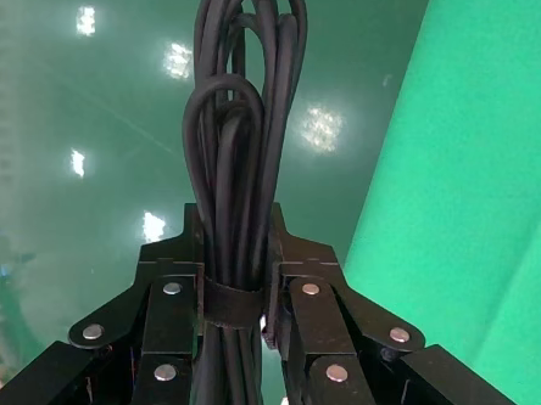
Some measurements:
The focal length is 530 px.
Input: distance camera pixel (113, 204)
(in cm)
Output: 71.9 centimeters
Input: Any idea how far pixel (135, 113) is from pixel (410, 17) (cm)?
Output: 36.4 centimeters
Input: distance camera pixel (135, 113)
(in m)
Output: 0.626 meters
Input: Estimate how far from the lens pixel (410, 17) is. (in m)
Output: 0.366 meters
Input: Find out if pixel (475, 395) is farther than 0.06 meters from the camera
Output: yes
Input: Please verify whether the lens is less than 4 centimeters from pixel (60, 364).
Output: no
